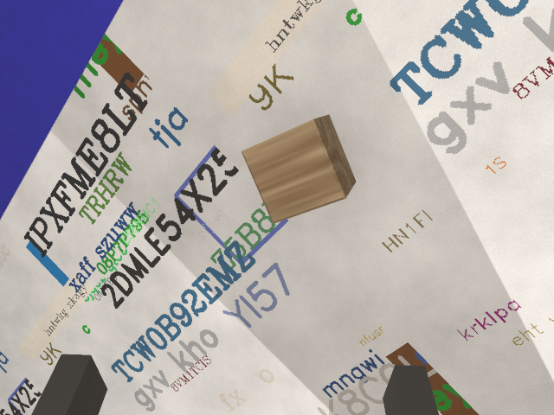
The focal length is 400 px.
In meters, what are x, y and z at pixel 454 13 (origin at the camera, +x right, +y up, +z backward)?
(0.084, 0.092, -0.189)

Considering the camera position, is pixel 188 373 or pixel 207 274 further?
pixel 188 373

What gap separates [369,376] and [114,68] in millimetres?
257

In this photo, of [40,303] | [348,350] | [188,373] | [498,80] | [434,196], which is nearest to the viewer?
[498,80]

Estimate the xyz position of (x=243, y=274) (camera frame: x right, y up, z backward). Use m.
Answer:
(-0.022, -0.045, -0.267)

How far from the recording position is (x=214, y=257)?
27.0 centimetres

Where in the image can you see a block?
(300, 169)

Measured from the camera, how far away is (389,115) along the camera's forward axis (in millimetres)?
211

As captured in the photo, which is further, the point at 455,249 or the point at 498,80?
the point at 455,249

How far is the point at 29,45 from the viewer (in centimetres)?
125.7

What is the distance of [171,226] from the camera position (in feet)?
0.899

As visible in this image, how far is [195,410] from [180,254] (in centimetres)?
13.3

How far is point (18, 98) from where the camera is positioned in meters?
1.330

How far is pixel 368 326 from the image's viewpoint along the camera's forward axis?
0.248 meters

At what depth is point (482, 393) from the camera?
23.7 centimetres

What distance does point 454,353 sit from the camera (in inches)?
9.27

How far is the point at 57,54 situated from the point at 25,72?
5.91 inches
